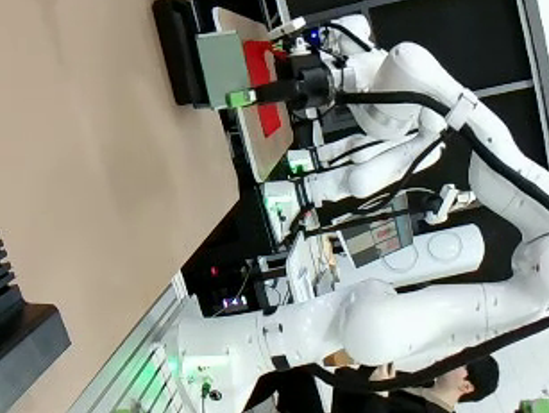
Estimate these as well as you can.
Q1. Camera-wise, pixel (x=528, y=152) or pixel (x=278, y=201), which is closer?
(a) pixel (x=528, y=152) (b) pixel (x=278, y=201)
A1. b

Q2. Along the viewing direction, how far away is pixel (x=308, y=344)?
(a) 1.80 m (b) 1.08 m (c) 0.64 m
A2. b

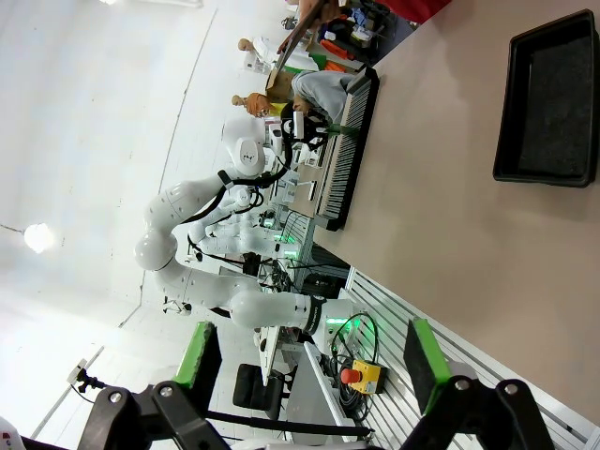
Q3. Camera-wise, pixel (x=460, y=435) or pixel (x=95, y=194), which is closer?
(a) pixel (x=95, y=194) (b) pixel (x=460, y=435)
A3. b

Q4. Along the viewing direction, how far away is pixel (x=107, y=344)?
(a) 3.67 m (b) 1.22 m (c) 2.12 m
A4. a

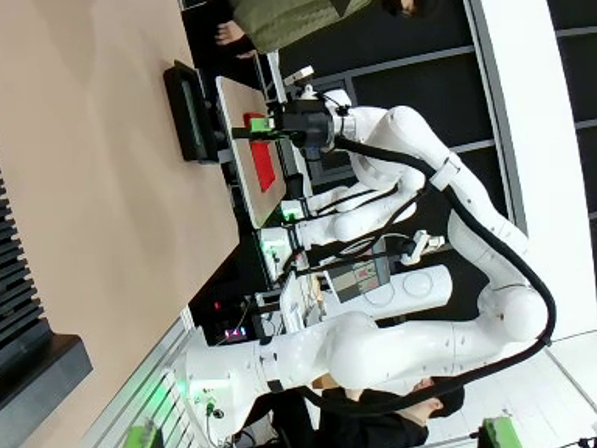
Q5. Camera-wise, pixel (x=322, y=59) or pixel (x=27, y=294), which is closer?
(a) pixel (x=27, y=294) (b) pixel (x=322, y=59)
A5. a

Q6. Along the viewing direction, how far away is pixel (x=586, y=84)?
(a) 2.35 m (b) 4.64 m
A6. b

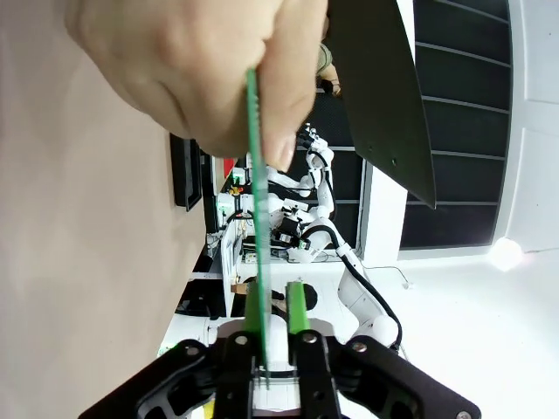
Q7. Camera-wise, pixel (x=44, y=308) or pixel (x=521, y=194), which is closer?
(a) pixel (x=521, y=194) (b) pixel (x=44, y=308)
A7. b

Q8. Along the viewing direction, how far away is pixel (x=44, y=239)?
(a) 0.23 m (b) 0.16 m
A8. a

